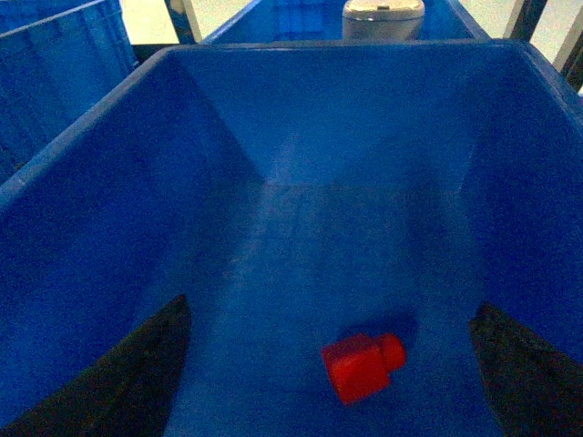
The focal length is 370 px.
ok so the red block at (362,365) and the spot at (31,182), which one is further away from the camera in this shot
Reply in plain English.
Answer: The red block at (362,365), it's more distant.
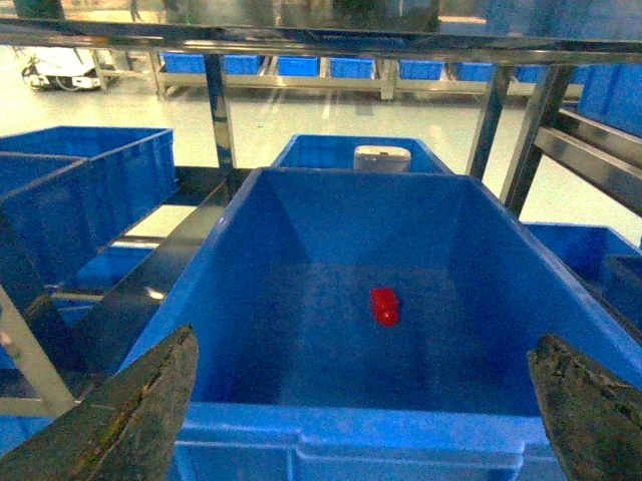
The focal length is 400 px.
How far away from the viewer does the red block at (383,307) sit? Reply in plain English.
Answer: Roughly 55.7 centimeters.
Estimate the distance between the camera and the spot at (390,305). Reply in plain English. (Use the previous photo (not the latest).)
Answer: Around 33.6 centimeters.
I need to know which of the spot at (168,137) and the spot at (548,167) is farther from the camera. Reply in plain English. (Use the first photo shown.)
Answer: The spot at (168,137) is further away.
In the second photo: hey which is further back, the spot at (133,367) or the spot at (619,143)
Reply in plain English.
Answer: The spot at (619,143).
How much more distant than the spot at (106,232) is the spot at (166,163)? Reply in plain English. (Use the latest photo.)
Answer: Looks like 26.1 centimeters.
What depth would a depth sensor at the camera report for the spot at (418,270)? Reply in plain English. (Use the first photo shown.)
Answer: Maybe 36.3 centimeters.
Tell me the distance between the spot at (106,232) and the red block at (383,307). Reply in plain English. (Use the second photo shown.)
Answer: Best guess: 56.3 centimeters.
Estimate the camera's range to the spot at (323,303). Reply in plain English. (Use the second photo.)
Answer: Roughly 61.2 centimeters from the viewpoint.
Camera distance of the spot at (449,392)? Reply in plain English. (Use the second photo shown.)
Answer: I'd estimate 46.7 centimeters.
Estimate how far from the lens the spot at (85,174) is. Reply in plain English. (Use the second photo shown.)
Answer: Roughly 67.8 centimeters from the viewpoint.
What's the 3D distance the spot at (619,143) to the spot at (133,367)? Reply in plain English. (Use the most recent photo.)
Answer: Estimated: 89.8 centimeters.
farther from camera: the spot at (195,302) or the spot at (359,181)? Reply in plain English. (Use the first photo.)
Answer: The spot at (359,181) is the more distant one.
